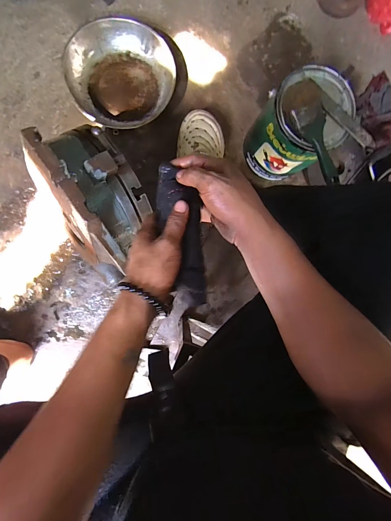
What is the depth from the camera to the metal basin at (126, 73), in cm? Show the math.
Edges: (62, 71), (176, 71)
Physical size parallel to the image plane: about 27.3 cm
Apparent size = 176 - 62 = 114 px
Focal length: about 280 px
Depth = focal length * physical size / apparent size = 280 * 27.3 / 114 = 67.1 cm
